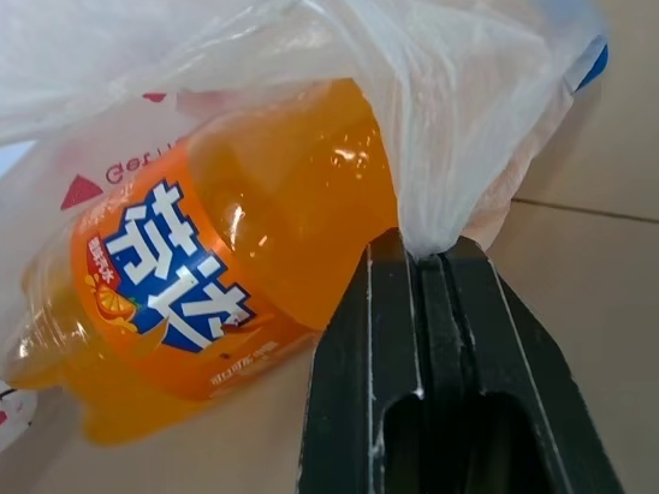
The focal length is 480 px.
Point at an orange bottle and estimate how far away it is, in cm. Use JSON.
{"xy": [214, 265], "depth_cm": 10.1}
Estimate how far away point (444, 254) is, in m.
0.078
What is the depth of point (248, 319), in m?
0.105
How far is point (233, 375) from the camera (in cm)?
11.9
